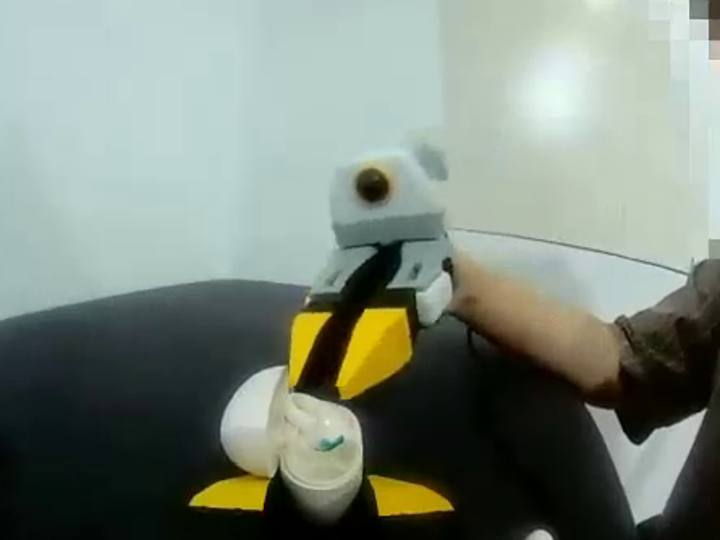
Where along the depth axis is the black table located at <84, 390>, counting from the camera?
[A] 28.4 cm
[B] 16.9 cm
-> [B] 16.9 cm
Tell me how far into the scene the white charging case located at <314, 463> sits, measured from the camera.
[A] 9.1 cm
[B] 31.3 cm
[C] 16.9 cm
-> [A] 9.1 cm
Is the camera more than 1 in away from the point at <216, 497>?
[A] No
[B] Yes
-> [B] Yes
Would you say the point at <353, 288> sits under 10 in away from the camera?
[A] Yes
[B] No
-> [A] Yes
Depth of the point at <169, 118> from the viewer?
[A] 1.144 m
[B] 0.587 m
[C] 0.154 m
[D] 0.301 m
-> [B] 0.587 m
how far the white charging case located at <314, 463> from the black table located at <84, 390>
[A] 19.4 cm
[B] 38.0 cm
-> [A] 19.4 cm
